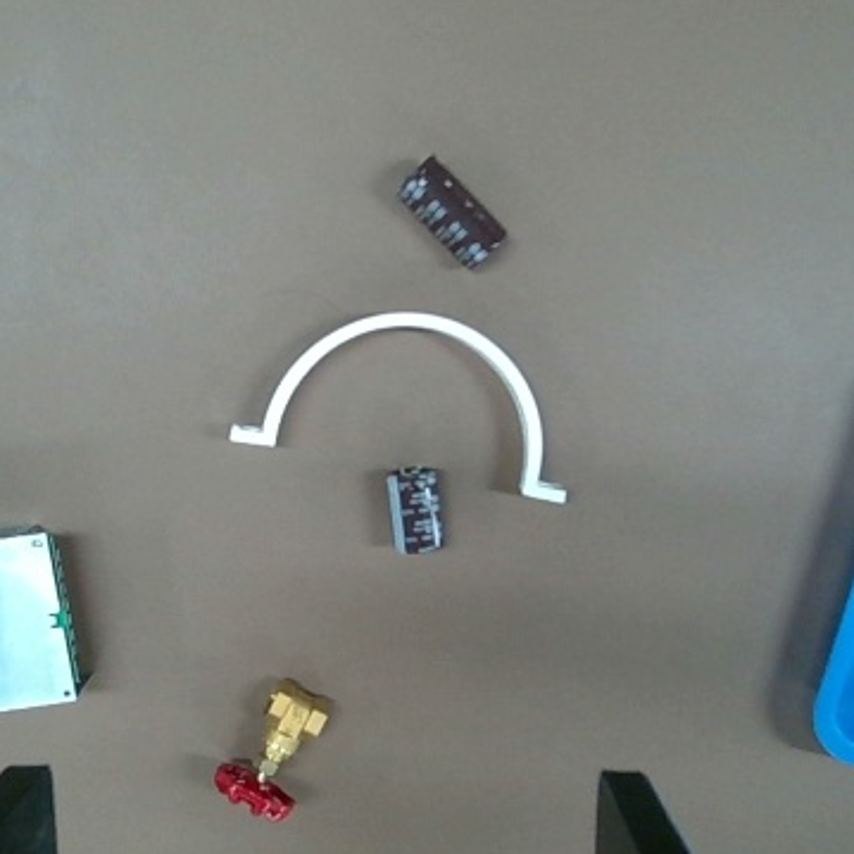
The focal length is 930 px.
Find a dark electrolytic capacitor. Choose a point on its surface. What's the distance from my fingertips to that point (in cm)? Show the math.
Where the fingertips would meet: at (325, 820), depth ≈ 16.4 cm
Dark electrolytic capacitor: at (415, 484), depth ≈ 53.0 cm
Ahead = object depth − fingertip depth = 53.0 − 16.4 = 36.6 cm
Right of the fingertips ≈ 2.8 cm
Down from the fingertips ≈ -5.5 cm
Total distance = √(ahead² + right² + down²) = √(36.6² + 2.8² + (-5.5)²) = 37.1 cm
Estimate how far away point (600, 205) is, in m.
0.54
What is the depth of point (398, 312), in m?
0.54
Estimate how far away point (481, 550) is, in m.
0.57
